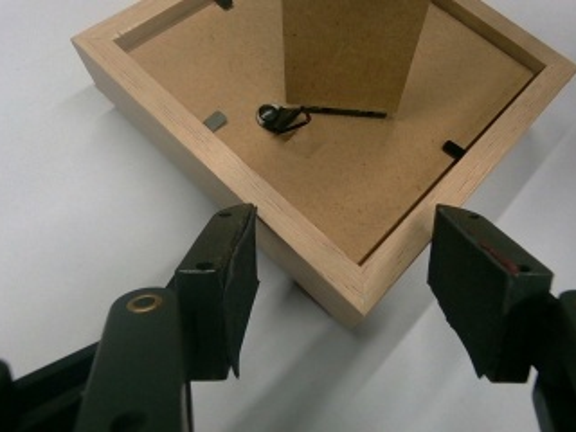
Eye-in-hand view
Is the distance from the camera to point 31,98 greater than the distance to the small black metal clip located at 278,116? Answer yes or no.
yes
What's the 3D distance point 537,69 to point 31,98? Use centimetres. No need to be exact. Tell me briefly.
The distance of point 537,69 from point 31,98 is about 18 centimetres.
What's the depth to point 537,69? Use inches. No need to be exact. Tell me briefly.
Point 537,69 sits 5 inches from the camera.
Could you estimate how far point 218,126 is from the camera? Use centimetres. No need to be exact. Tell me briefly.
Along the camera's viewing axis, point 218,126 is 12 centimetres out.
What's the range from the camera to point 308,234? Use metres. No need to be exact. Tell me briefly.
Along the camera's viewing axis, point 308,234 is 0.10 metres out.
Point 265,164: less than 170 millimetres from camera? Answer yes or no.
yes
